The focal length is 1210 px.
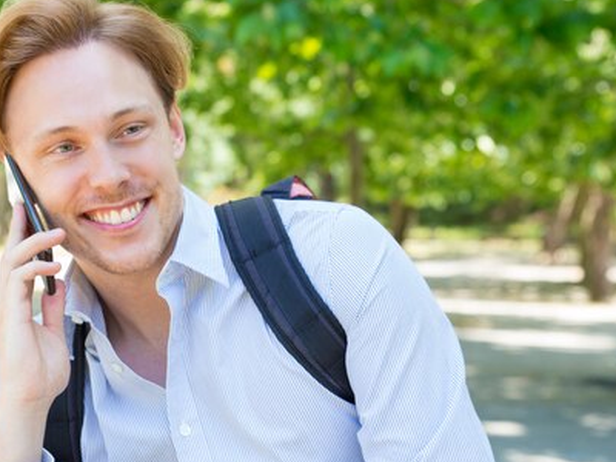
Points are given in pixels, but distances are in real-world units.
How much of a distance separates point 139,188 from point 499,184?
1020 inches

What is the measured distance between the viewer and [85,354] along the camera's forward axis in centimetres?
234

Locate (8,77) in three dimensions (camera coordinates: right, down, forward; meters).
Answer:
(-0.56, -0.29, 2.24)

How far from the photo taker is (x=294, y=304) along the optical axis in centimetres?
208

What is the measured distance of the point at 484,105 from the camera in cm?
962

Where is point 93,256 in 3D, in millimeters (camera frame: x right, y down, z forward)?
(-408, 48, 2275)

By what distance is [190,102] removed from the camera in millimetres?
14138

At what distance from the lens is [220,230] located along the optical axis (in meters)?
2.26

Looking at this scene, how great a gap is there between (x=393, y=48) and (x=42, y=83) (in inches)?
207

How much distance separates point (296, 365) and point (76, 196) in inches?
21.3

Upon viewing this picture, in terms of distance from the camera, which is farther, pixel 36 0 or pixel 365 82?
pixel 365 82

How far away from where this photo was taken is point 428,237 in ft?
178

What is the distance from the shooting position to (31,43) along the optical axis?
2194 millimetres

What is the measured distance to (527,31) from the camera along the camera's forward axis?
7.70 meters

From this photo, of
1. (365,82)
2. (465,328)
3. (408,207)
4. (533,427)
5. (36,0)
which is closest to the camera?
(36,0)

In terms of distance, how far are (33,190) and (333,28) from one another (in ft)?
16.2

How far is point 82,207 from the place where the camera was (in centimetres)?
227

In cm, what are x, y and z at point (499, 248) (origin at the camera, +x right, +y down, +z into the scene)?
(749, 70, 4766)

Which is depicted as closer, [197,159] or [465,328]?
[465,328]

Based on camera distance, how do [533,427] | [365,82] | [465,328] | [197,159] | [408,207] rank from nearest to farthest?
[533,427] → [365,82] → [465,328] → [408,207] → [197,159]

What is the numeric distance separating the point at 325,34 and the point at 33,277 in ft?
16.2

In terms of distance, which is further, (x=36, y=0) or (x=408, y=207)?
(x=408, y=207)

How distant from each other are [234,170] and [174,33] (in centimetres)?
3932
